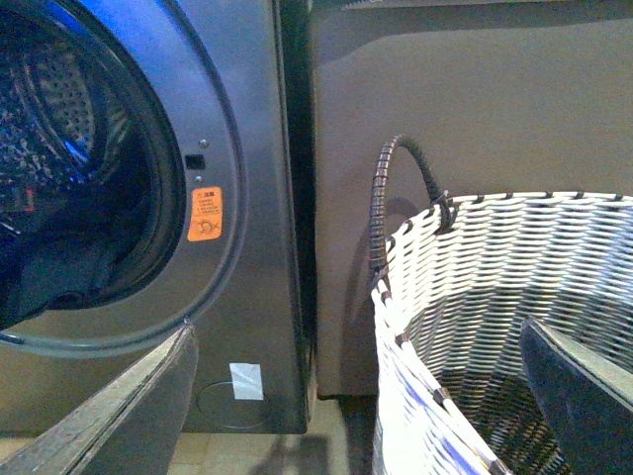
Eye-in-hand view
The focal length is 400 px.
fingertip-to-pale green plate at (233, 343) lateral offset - Not found
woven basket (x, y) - (495, 257)
